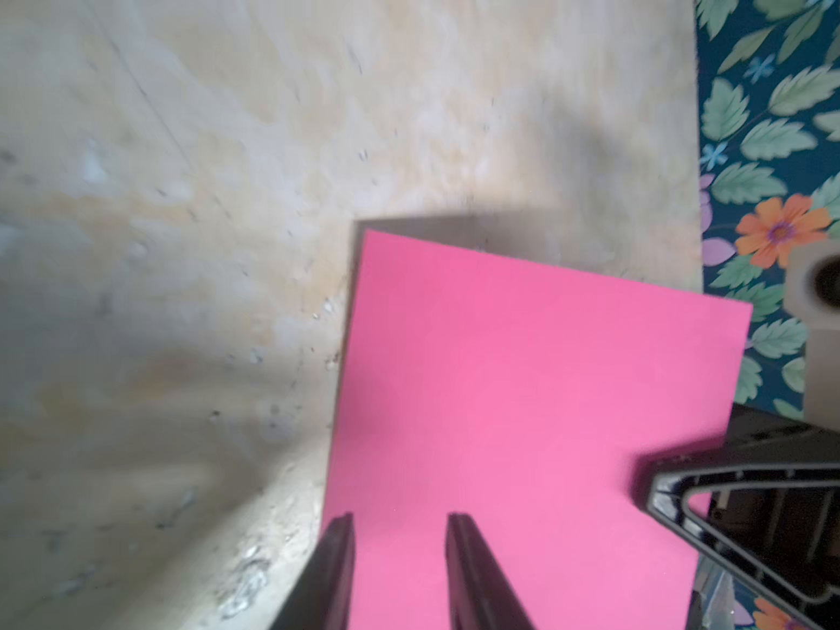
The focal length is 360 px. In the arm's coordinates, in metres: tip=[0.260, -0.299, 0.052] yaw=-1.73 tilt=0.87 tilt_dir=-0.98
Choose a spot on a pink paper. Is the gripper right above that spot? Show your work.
Pink paper: pixel (523, 373)
Where the gripper would land: (336, 494)
Offset right in the picture ~ 0.049 m
Offset up in the picture ~ 0.037 m
Picture right, in the arm's axes = (cos(yaw), sin(yaw)) = (cos(-1.73), sin(-1.73)) = (-0.159, -0.987)
Picture up, in the arm's axes = (-sin(yaw), cos(yaw)) = (0.987, -0.159)
Move = offset right * picture right + offset up * picture up = 0.049 * (-0.159, -0.987) + 0.037 * (0.987, -0.159) = (0.029, -0.054) m
Goal = tip + move = (0.260, -0.299) + (0.029, -0.054) = (0.289, -0.353) m
Distance to move = sqrt(0.029**2 + (-0.054)**2) = 0.061 m
Lined up (within 0.02 m)? 0.061 >= 0.02, so no
